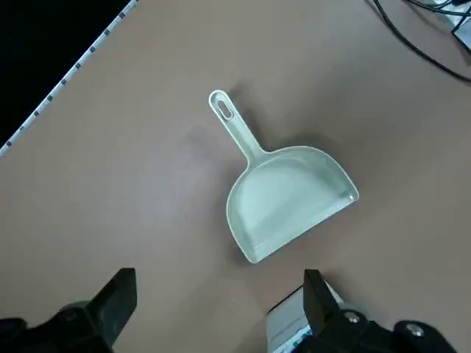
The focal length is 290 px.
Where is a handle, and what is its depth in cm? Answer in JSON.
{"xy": [223, 107], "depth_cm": 47.6}
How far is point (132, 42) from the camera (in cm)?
50.1
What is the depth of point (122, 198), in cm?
53.7
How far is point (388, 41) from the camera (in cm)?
49.1
